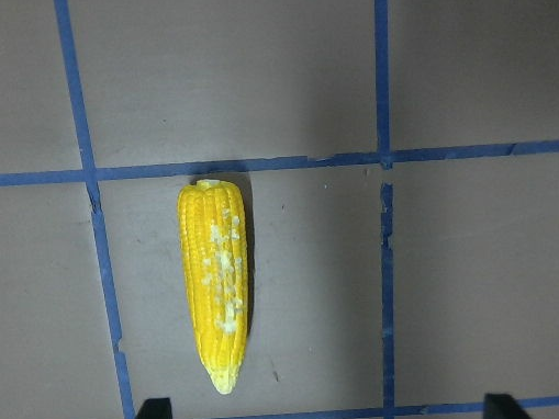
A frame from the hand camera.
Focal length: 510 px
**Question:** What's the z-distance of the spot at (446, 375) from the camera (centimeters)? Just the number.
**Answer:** 39.3

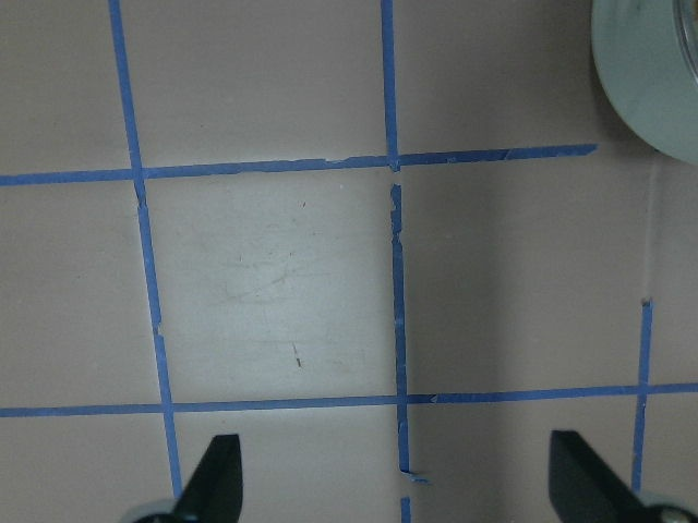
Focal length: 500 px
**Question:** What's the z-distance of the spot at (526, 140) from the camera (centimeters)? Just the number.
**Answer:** 45.4

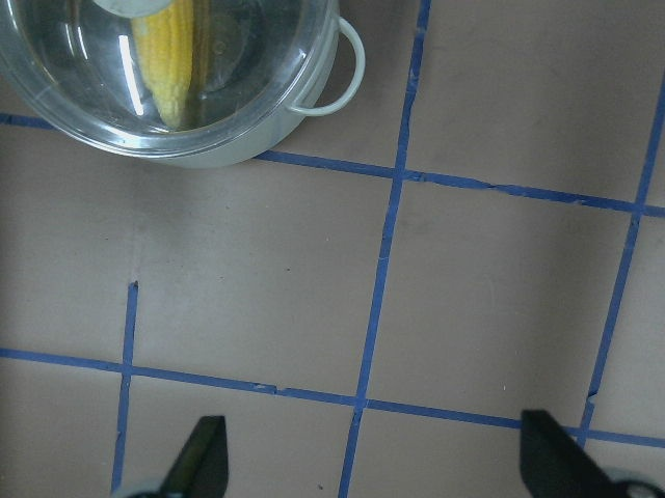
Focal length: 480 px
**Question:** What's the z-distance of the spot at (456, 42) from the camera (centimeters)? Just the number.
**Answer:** 44.6

